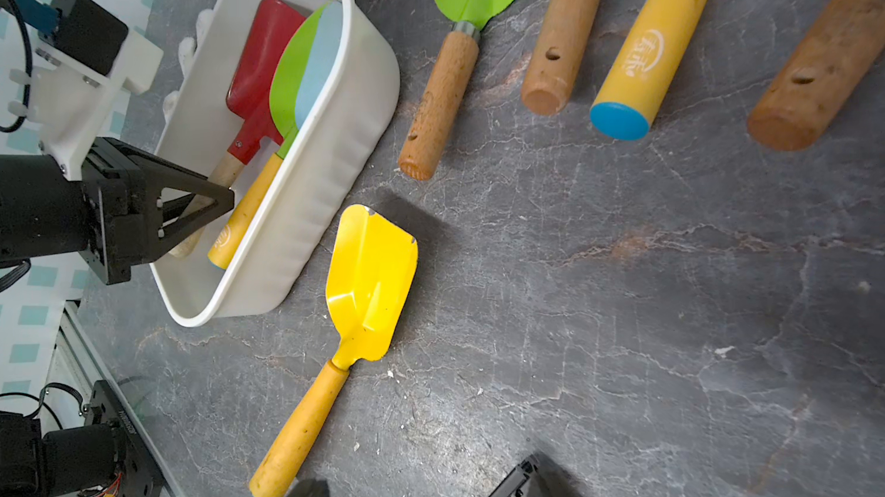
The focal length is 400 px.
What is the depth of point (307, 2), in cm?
29.7
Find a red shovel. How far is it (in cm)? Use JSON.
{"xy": [277, 20], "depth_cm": 29.6}
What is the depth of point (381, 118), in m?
0.262
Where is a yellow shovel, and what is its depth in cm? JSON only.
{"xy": [375, 247], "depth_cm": 25.2}
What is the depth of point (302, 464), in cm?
29.5
